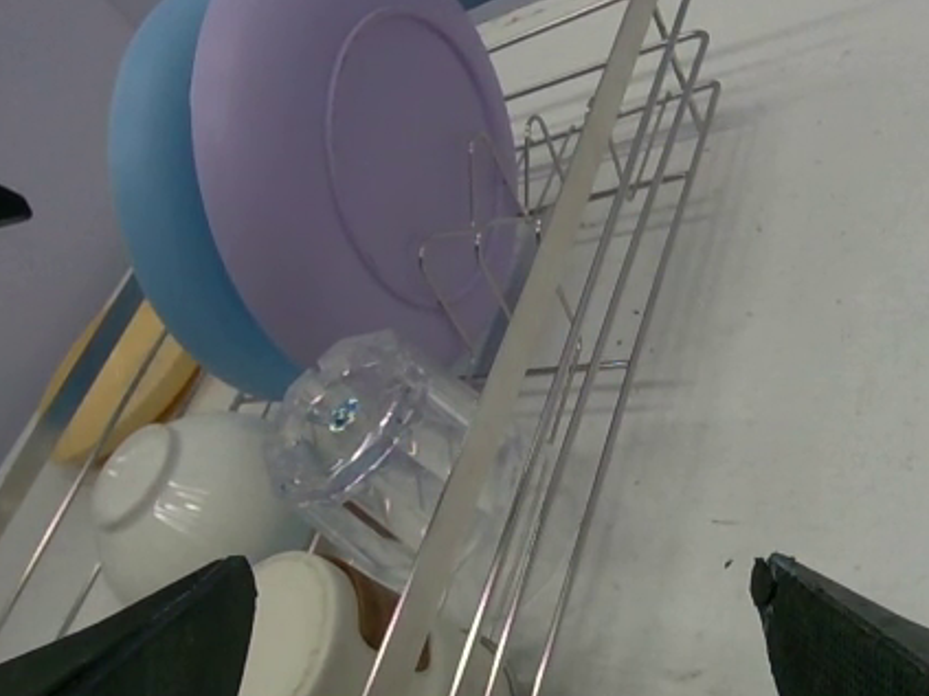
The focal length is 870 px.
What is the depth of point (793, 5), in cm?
46.4
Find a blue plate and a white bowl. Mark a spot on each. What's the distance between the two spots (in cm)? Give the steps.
Blue plate: pixel (174, 255), depth ≈ 33.6 cm
White bowl: pixel (185, 497), depth ≈ 37.9 cm
Offset in the image plane ≈ 9.8 cm
Depth offset = 37.9 - 33.6 = 4.3 cm
Total distance = √(offset in the image plane² + depth offset²) = √(9.8² + 4.3²) = 10.7 cm
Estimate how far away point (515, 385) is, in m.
0.26
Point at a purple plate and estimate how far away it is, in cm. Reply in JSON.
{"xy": [345, 88], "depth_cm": 32.2}
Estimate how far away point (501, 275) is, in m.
0.41
